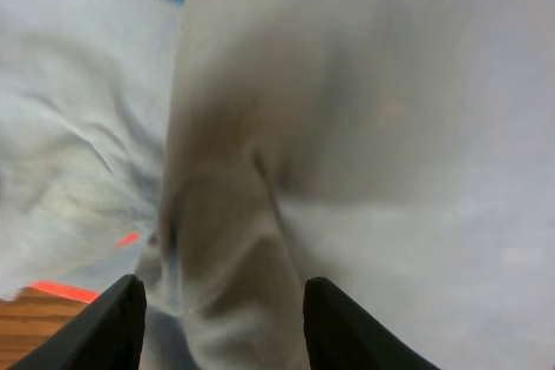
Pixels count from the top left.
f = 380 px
<question>Vertical offset of the fabric @ (384,141) w.r.t. gripper axis, end-effector frame. (in cm)</question>
<answer>Up by 1.3 cm</answer>
<question>how far left-right is the fabric @ (384,141) relative to the hand
(a) left by 6.4 cm (b) right by 6.4 cm</question>
<answer>b</answer>
<question>How far is it, along the gripper's heading, from the fingertips to the fabric @ (384,141)?
(a) 7.0 cm (b) 4.2 cm</question>
<answer>a</answer>
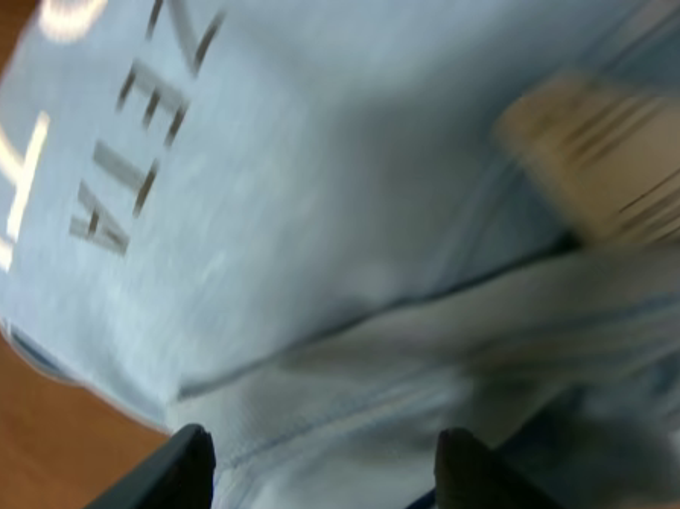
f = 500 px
<question>Vertical offset of the fabric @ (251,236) w.r.t. gripper axis, end-effector frame.
(a) down by 3.5 cm (b) up by 3.5 cm</question>
<answer>b</answer>
<question>how far left-right is the fabric relative to the hand
(in cm)</question>
<answer>Left by 1.5 cm</answer>
<question>How far is it, along the gripper's heading, from the fingertips to the fabric?
(a) 5.3 cm (b) 2.5 cm</question>
<answer>b</answer>
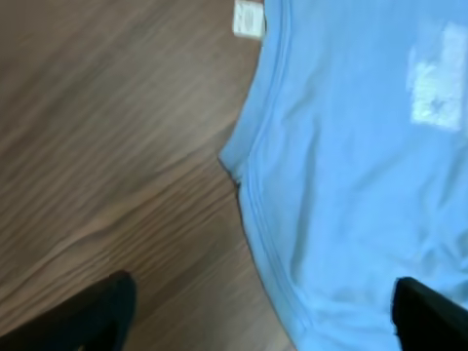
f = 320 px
<question>Vertical offset of the small white tag w.r.t. gripper axis, end-effector frame.
(a) up by 7.3 cm (b) down by 7.3 cm</question>
<answer>a</answer>
<question>how far left-right is the small white tag relative to the hand
(in cm)</question>
<answer>Left by 1.4 cm</answer>
<question>How far is it, along the gripper's heading, from the fingertips to the small white tag?
(a) 12.6 cm (b) 33.7 cm (c) 55.0 cm (d) 20.6 cm</question>
<answer>d</answer>
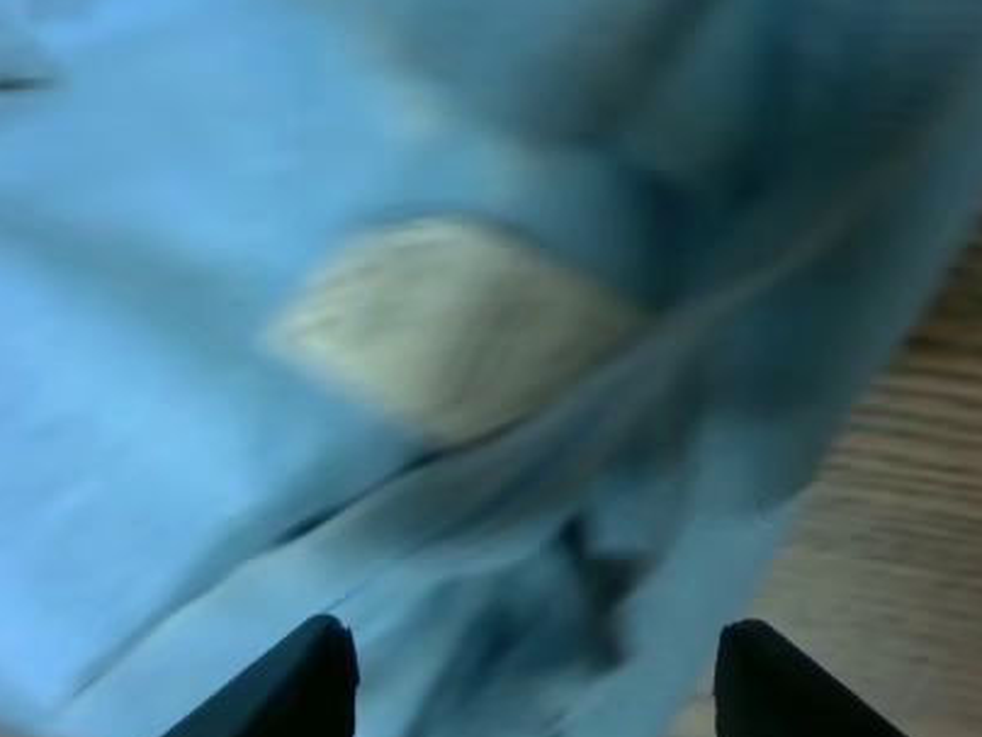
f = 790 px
<question>Vertical offset of the fabric @ (127,120) w.r.t. gripper axis, end-effector frame.
(a) up by 5.7 cm (b) down by 5.7 cm</question>
<answer>a</answer>
<question>how far left-right is the fabric @ (127,120) relative to the hand
(a) left by 5.8 cm (b) right by 5.8 cm</question>
<answer>a</answer>
<question>How far is it, along the gripper's heading, from the fingertips to the fabric @ (127,120)?
(a) 2.6 cm (b) 4.5 cm (c) 1.5 cm (d) 0.8 cm</question>
<answer>b</answer>
